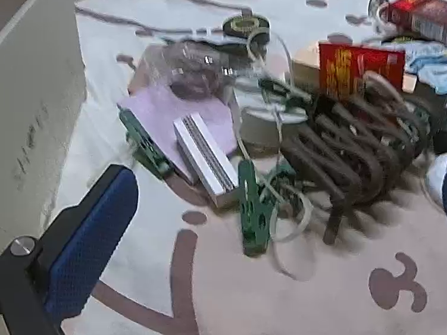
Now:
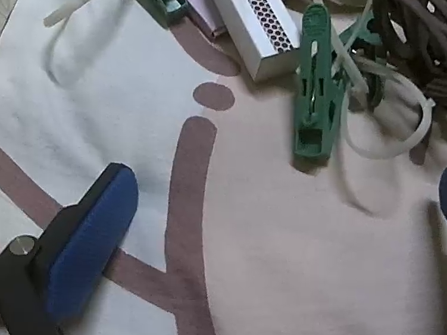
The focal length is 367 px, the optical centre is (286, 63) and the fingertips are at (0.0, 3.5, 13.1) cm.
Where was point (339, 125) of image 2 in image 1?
[270, 227]
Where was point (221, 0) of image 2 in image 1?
[191, 161]
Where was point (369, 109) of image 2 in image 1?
[294, 215]
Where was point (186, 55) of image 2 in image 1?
[175, 195]
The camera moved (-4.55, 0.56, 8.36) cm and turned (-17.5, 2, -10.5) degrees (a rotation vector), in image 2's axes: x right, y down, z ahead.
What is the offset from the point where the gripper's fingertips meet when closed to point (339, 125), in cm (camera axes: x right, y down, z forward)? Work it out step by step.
Match in image 1: (270, 227)
Lens distortion: noticeable, but triangulation still works here
With the camera's turn undone = (270, 227) rotated by (17.5, -2, 10.5) degrees = (241, 100)
Disparity in x = 241 - 339 = -98 px
Pixels from centre = 241 - 286 = -45 px
Depth = (focal length * move right - pixels from centre * move ahead) / disparity = (367 * (-4.55) - (-45) * 8.36) / (-98) = (-1669.85 - (-376.2)) / (-98) = -1293.65 / (-98) = 13.2 cm
Right of the camera = (x - centre x) * depth / focal length = (339 - 286) * 13.2 / 367 = 1.9 cm
Down from the camera = (y - centre y) * depth / focal length = (125 - 63) * 13.2 / 367 = 2.2 cm
From the fingertips = (right, down, depth) - fingertips = (1.9, 2.2, 13.2) - (0.0, 3.5, 13.1) = (1.9, -1.3, 0.1) cm
If I closed now, would that point be between the fingertips? maybe
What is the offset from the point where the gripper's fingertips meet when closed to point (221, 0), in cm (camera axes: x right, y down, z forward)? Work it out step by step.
Match in image 1: (191, 161)
Lens distortion: too large to triangulate
Estimated depth: about 13.9 cm
Right of the camera = (x - centre x) * depth / focal length = (221 - 286) * 13.9 / 367 = -2.5 cm
Down from the camera = (y - centre y) * depth / focal length = (0 - 63) * 13.9 / 367 = -2.4 cm
From the fingertips = (right, down, depth) - fingertips = (-2.5, -2.4, 13.9) - (0.0, 3.5, 13.1) = (-2.5, -5.9, 0.8) cm
If I closed now, would that point be between the fingertips? no
